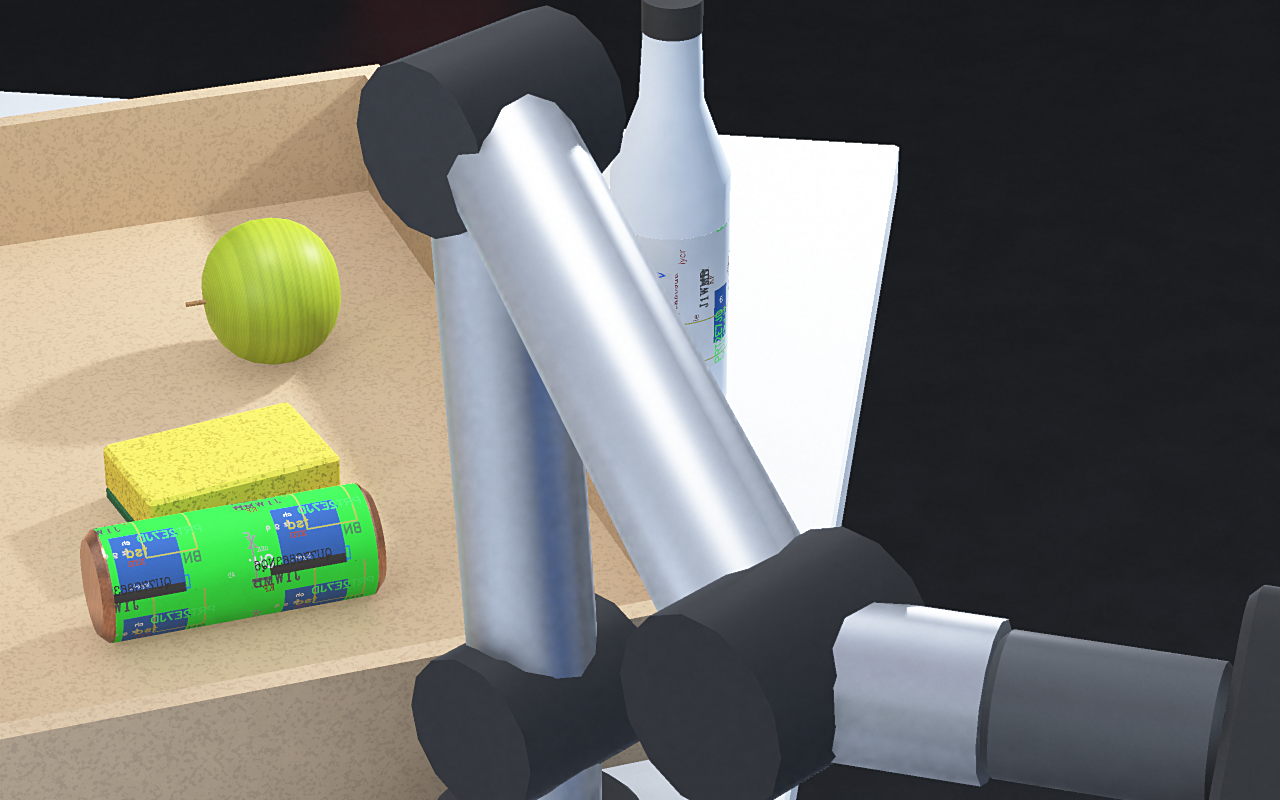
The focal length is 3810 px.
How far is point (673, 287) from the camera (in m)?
1.88
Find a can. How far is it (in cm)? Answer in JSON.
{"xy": [232, 562], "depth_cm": 173.7}
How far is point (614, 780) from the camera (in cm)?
160.1
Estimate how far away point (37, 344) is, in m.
2.01
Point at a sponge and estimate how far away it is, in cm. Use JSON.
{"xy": [218, 464], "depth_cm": 183.8}
